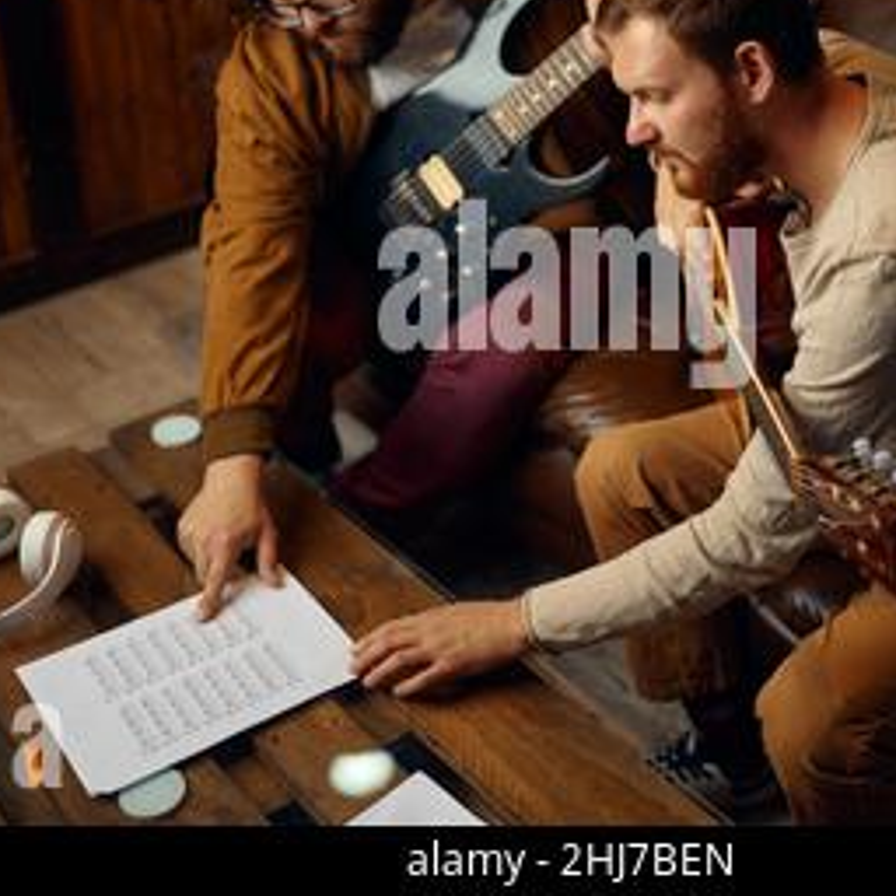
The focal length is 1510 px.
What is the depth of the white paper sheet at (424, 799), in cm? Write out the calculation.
Edges: (345, 823), (487, 823)
Real span ≈ 12.4 cm
Span in the image = 487 - 345 = 142 px
Depth = focal length × real span / span in the image = 1510 × 12.4 / 142 = 131.9 cm
